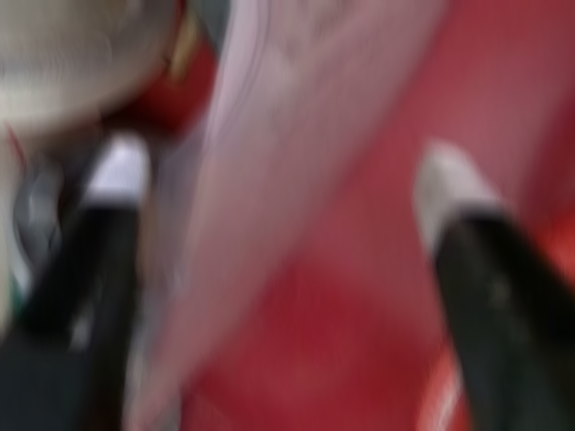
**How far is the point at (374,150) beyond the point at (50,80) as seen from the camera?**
0.087 meters

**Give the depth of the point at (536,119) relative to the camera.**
0.191 meters

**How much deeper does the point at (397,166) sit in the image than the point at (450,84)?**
0.031 meters

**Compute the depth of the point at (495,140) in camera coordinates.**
0.202 meters

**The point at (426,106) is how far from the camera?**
0.207 meters

